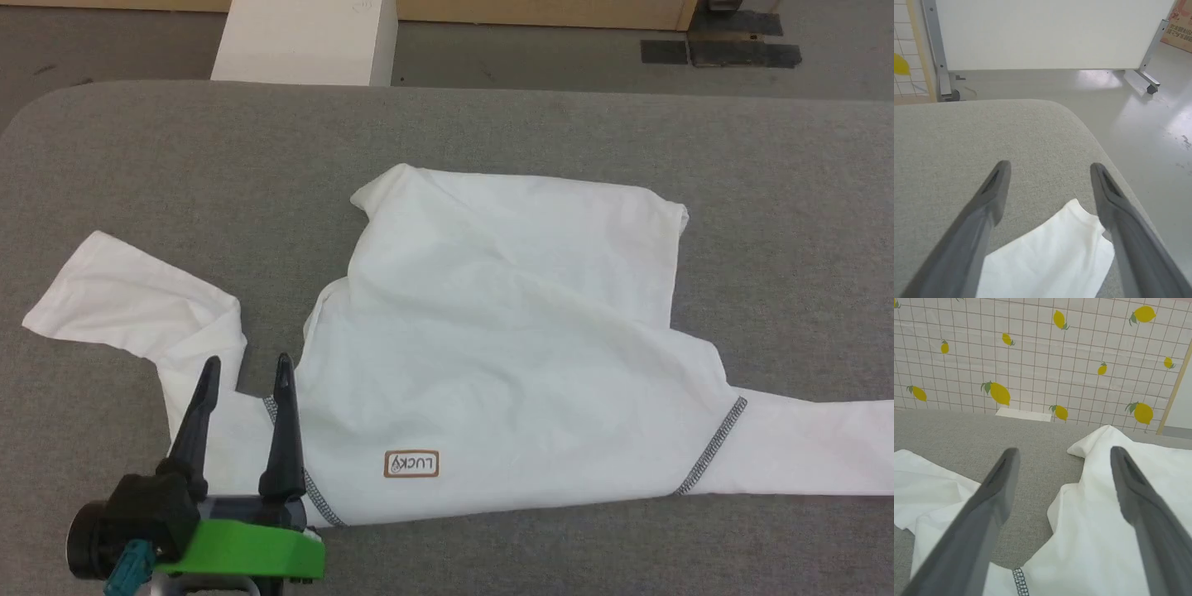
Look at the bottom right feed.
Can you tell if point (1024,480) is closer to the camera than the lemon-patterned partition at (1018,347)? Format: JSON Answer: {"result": true}
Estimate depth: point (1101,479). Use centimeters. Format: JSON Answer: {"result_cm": 26.0}
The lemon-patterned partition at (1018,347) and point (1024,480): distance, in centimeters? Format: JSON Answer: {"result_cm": 68.6}
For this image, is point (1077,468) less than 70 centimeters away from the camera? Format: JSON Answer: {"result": true}
